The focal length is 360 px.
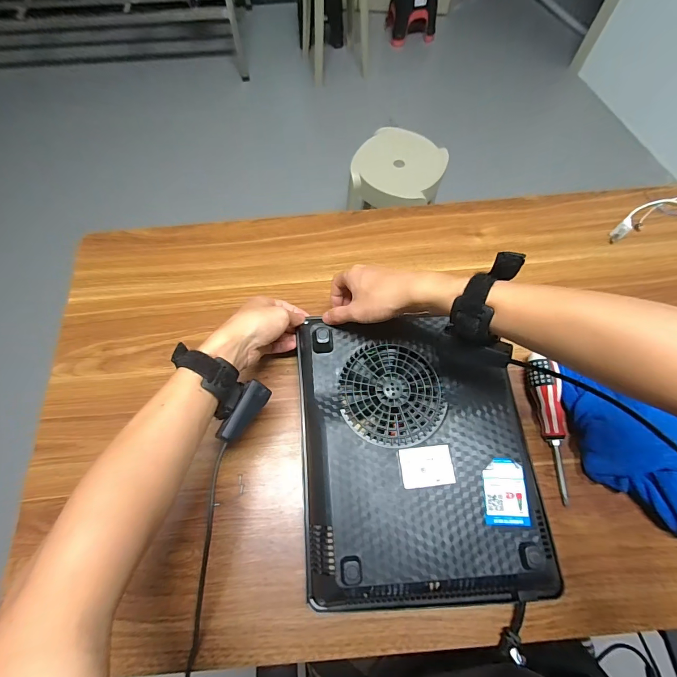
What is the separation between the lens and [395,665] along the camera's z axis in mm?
442

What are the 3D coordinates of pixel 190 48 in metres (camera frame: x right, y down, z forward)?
(-0.791, -1.532, 1.938)

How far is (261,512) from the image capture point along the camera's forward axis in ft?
1.382

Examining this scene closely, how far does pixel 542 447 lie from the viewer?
44.7cm

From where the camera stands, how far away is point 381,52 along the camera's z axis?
2134 millimetres

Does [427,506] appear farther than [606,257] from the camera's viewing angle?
No

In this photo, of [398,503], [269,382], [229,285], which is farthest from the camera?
[229,285]

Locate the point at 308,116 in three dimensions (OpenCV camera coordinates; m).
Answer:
(-0.179, -1.290, 2.142)

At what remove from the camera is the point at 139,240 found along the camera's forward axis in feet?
1.883

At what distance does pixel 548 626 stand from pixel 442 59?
2.558 metres

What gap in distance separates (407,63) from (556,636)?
2541 millimetres

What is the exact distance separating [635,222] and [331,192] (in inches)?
74.09

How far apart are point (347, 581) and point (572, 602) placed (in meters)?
0.255

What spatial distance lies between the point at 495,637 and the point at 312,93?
2.459 metres

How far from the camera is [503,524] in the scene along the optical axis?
1.199 feet

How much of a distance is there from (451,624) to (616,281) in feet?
1.736

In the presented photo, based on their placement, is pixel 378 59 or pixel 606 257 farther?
pixel 378 59

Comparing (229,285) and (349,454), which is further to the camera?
(229,285)

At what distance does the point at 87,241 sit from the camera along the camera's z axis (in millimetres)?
564

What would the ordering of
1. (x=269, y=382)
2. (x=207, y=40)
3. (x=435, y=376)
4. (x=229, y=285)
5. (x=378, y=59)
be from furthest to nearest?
(x=378, y=59) → (x=207, y=40) → (x=229, y=285) → (x=269, y=382) → (x=435, y=376)

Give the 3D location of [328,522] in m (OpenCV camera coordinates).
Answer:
(-0.011, 0.195, 0.369)

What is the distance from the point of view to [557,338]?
0.919 feet

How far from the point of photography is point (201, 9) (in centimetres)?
175.1
